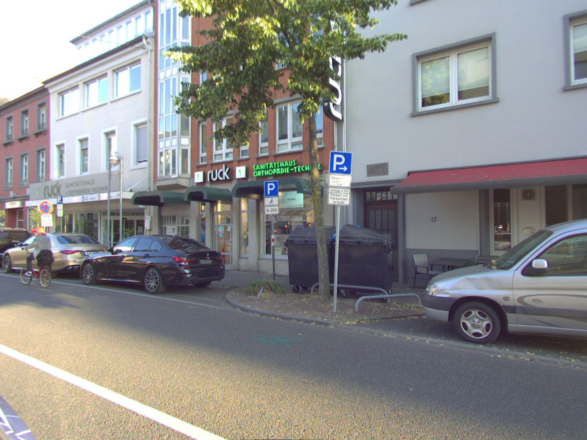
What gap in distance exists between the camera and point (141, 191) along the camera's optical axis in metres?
16.4

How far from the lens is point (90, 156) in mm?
18777

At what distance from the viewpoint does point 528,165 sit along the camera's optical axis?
27.2 ft

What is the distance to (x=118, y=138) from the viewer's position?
17.6 metres

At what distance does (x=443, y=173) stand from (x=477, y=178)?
1.54m

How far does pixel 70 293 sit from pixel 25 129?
20.5 m

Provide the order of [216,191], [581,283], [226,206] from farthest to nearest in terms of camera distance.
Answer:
1. [226,206]
2. [216,191]
3. [581,283]

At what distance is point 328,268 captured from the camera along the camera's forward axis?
24.9 ft

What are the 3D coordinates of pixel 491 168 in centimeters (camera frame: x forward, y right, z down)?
(881, 470, -120)

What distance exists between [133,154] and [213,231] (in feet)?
20.4

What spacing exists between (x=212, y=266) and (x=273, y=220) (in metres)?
9.89

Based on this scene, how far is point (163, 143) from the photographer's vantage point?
1500cm

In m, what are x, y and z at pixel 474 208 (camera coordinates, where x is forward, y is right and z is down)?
(9.30, 4.54, -0.28)

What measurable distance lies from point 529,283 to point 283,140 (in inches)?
358

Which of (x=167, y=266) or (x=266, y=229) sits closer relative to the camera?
(x=167, y=266)

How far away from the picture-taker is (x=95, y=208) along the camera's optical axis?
17.5 metres

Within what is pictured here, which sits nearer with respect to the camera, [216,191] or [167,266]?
[167,266]

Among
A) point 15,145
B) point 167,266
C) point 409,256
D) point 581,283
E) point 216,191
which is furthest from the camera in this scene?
point 15,145

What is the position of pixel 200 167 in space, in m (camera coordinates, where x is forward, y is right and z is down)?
(14.37, -3.67, -2.04)

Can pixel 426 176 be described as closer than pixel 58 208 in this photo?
Yes

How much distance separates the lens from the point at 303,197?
12.1 m

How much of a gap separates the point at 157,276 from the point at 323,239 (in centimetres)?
421

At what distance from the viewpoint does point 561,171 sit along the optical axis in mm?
7109
